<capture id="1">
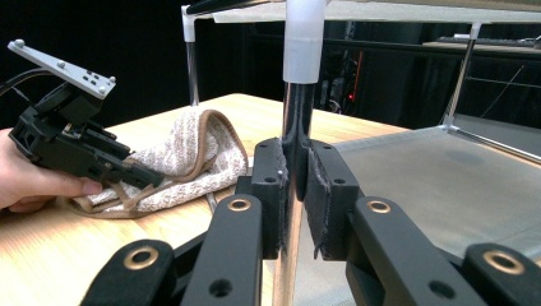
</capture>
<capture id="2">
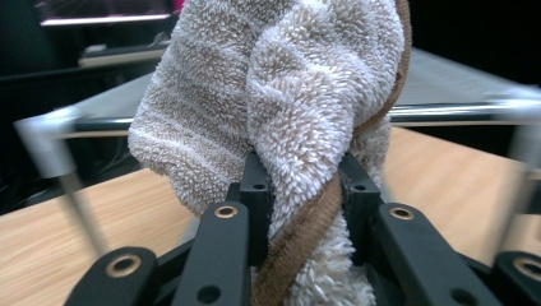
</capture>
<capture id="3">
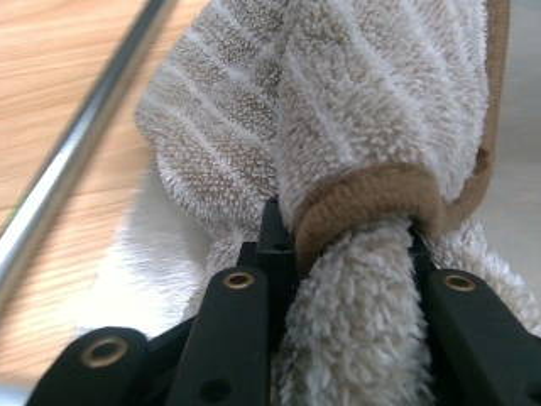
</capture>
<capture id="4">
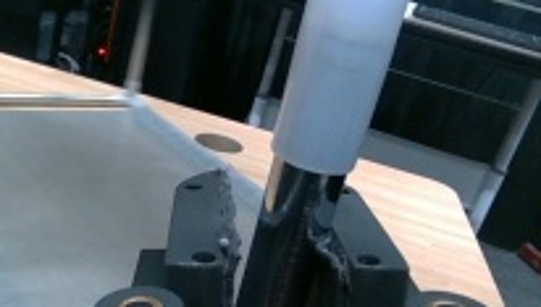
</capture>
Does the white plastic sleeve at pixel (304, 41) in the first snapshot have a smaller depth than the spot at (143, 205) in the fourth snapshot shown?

Yep.

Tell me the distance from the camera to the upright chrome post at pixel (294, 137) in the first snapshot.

Roughly 9.4 cm.

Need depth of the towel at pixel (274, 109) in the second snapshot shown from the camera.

Roughly 9.0 cm.

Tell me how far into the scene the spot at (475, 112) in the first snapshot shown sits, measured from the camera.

Roughly 155.4 cm.

